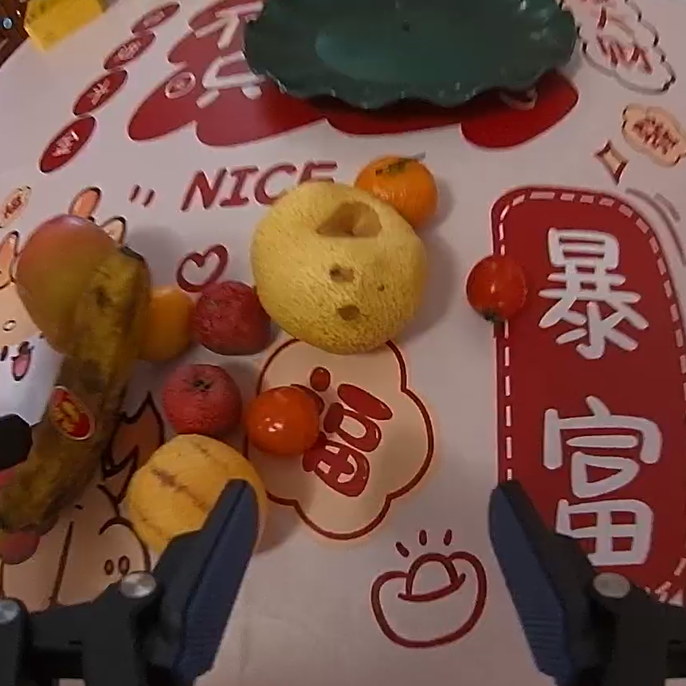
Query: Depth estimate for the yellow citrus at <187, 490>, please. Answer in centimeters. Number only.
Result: 14.7
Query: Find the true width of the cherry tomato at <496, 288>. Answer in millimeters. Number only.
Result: 27
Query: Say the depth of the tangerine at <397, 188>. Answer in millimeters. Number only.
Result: 206
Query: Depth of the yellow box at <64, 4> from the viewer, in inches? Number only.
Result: 15.2
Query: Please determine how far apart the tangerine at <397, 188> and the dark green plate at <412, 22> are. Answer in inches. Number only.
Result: 8.0
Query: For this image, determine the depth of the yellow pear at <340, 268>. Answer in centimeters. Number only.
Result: 16.4
